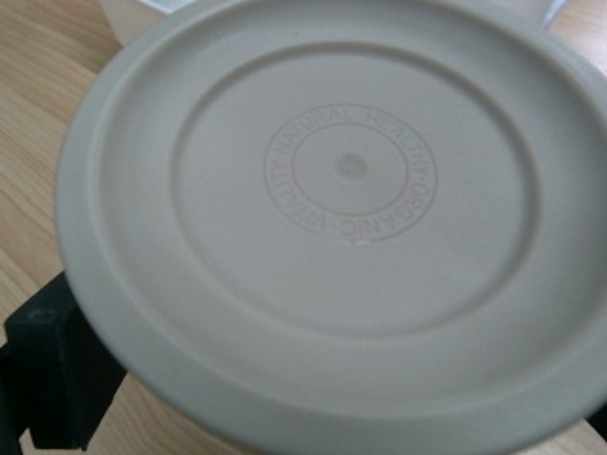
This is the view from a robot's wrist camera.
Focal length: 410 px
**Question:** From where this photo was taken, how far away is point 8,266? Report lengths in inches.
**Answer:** 6.7 in

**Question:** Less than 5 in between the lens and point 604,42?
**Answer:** No

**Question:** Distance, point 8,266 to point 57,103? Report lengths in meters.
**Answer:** 0.103 m

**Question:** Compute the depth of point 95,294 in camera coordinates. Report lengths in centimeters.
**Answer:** 6.0 cm

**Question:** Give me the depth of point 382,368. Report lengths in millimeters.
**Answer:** 61 mm

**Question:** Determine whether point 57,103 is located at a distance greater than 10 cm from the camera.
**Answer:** Yes

